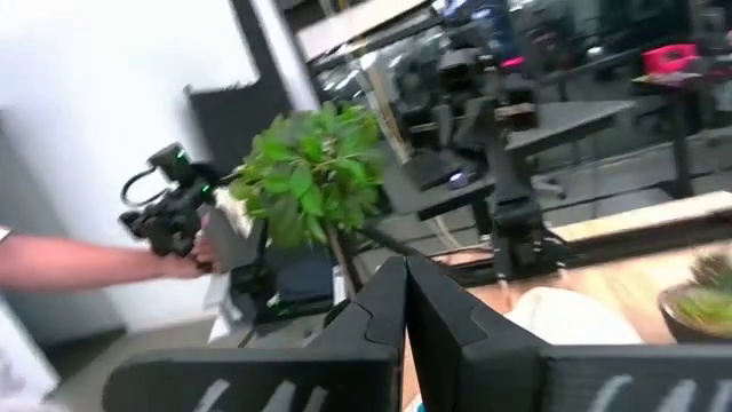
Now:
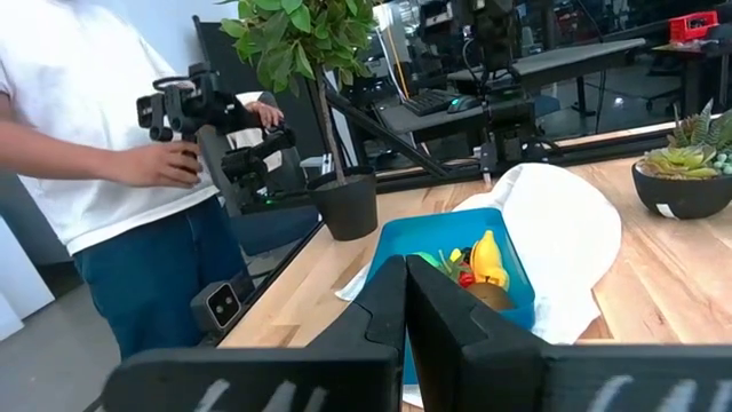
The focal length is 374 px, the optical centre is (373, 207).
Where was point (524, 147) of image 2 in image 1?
[537, 250]
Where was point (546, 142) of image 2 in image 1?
[556, 237]
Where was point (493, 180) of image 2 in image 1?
[510, 288]
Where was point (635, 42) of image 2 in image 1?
[622, 105]
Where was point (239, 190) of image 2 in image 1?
[250, 301]
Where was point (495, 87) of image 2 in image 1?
[502, 197]
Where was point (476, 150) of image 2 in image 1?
[485, 239]
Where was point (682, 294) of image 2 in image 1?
out of view
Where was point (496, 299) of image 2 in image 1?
out of view
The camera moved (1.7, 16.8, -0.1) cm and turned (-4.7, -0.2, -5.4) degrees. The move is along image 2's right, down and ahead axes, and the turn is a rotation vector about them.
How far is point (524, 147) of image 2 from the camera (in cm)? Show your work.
Match in image 1: (537, 250)
Lens distortion: small
With the camera's turn undone = (537, 250) rotated by (4.7, 0.2, 5.4) degrees = (534, 234)
Disparity in y = 234 - 147 = 87 px
Pixels from centre = 234 - 207 = 27 px
Depth = (focal length × move down - pixels from centre × move ahead) / disparity = (374 × 16.8 - 27 × (-0.1)) / 87 = (6283.2 - (-2.7)) / 87 = 6285.9 / 87 = 72.3 cm
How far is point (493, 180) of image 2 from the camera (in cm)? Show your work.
Match in image 1: (510, 288)
Lens distortion: small
With the camera's turn undone = (510, 288) rotated by (4.7, 0.2, 5.4) degrees = (503, 269)
Disparity in y = 269 - 180 = 89 px
Pixels from centre = 269 - 207 = 62 px
Depth = (focal length × move down - pixels from centre × move ahead) / disparity = (374 × 16.8 - 62 × (-0.1)) / 89 = (6283.2 - (-6.2)) / 89 = 6289.4 / 89 = 70.7 cm
